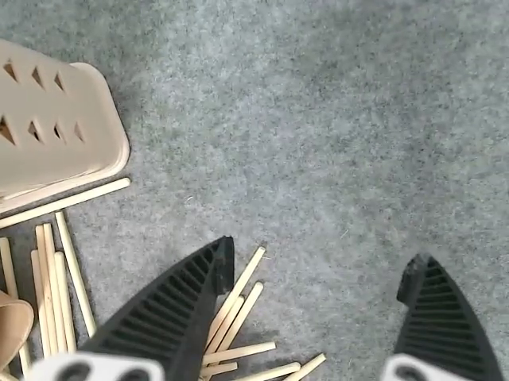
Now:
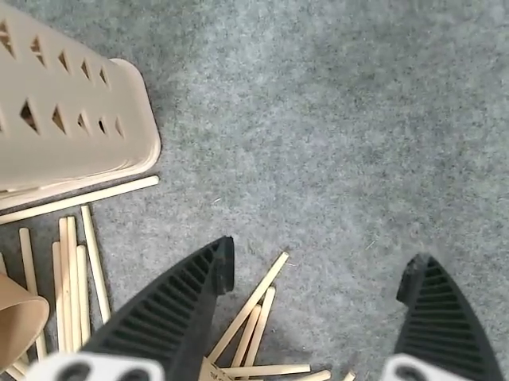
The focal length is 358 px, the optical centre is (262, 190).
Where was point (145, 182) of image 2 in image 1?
[117, 185]
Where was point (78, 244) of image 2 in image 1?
[56, 250]
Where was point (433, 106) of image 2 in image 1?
[398, 91]
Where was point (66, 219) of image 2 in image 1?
[42, 226]
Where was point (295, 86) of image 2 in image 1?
[259, 79]
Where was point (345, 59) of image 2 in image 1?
[307, 48]
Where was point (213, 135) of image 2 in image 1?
[181, 133]
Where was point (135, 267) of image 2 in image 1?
[114, 270]
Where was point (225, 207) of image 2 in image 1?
[198, 205]
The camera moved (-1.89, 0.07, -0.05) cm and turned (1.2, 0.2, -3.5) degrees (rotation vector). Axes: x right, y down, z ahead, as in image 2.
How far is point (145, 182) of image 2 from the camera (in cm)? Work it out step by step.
Same point in image 1: (117, 185)
Lens distortion: small
Corrected for the turn = (117, 185) rotated by (-1.2, -0.2, 3.5) degrees = (116, 184)
Disparity in x = 116 - 145 = -29 px
Pixels from centre = 116 - 262 = -146 px
Depth = (focal length * move right - pixels from centre * move ahead) / disparity = (358 * (-1.89) - (-146) * (-0.05)) / (-29) = (-676.62 - 7.3) / (-29) = -683.92 / (-29) = 23.6 cm
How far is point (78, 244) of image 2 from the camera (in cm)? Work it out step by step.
Same point in image 1: (56, 250)
Lens distortion: small
Corrected for the turn = (56, 250) rotated by (-1.2, -0.2, 3.5) degrees = (50, 245)
Disparity in x = 50 - 78 = -28 px
Pixels from centre = 50 - 262 = -212 px
Depth = (focal length * move right - pixels from centre * move ahead) / disparity = (358 * (-1.89) - (-212) * (-0.05)) / (-28) = (-676.62 - 10.6) / (-28) = -687.22 / (-28) = 24.5 cm
